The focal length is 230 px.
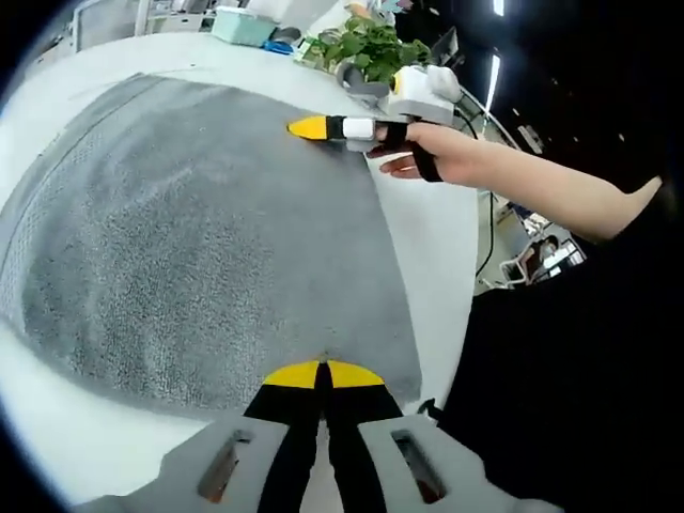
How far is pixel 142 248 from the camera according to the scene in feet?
0.30

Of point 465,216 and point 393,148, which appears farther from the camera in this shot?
point 465,216

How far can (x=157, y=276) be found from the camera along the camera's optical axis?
93 millimetres

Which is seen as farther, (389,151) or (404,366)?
(389,151)

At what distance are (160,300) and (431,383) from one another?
0.20m

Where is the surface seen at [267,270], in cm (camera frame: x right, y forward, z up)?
(-3.7, 12.9, -0.7)

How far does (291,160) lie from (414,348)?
0.19 m

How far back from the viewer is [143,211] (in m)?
0.10

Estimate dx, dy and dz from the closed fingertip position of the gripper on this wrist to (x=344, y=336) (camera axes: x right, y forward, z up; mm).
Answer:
(11, 7, 4)

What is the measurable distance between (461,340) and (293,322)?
0.19 metres

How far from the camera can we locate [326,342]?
0.12 meters

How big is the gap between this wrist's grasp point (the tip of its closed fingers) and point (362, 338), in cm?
2.6

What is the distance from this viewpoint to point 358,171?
0.793 feet

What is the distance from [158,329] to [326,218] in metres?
0.14

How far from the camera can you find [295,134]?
22.0 cm

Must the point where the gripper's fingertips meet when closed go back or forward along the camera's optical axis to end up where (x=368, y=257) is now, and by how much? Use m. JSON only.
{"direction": "forward", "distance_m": 0.050}

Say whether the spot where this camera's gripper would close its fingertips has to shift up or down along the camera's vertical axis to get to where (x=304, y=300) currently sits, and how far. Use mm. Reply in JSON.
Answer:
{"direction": "up", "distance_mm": 26}

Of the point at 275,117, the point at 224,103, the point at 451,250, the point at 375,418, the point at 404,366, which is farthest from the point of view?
the point at 451,250

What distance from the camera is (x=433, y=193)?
1.255 feet

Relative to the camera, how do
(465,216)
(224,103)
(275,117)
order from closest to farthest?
(224,103), (275,117), (465,216)

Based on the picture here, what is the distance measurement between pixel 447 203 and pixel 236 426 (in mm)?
470

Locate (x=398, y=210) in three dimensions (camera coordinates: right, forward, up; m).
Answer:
(0.081, 0.264, 0.060)

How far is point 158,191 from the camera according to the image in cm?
10.9

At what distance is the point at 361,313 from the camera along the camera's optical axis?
0.479 ft

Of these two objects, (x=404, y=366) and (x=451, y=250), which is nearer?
(x=404, y=366)

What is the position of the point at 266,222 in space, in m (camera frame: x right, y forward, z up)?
(-0.043, 0.144, 0.024)

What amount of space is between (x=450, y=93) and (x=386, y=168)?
124mm
